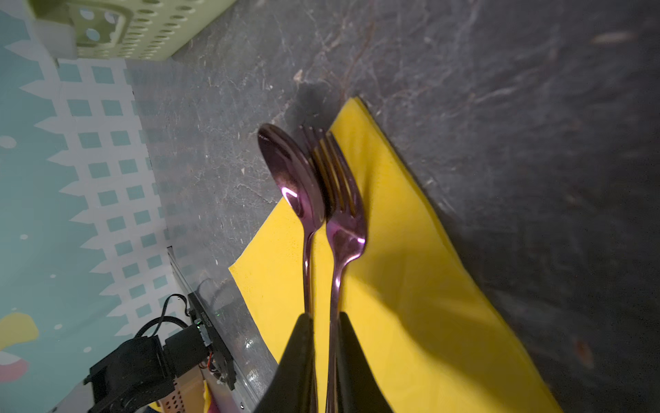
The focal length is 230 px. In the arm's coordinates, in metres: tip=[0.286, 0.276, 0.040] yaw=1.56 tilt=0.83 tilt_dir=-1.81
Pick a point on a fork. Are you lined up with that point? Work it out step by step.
Fork: pixel (344, 210)
Spot straight below the gripper: (359, 298)
Offset right in the picture ~ -0.007 m
Offset up in the picture ~ 0.042 m
Picture right, in the arm's axes = (cos(yaw), sin(yaw)) = (cos(1.56), sin(1.56)) = (0.011, 1.000)
Picture up, in the arm's axes = (-sin(yaw), cos(yaw)) = (-1.000, 0.011)
Move = offset right * picture right + offset up * picture up = -0.007 * (0.011, 1.000) + 0.042 * (-1.000, 0.011) = (-0.042, -0.007) m
Target = tip + move = (0.286, 0.276) + (-0.042, -0.007) = (0.244, 0.269) m
Distance to move = sqrt((-0.042)**2 + (-0.007)**2) = 0.043 m
Lined up (within 0.02 m)? 0.043 >= 0.02, so no
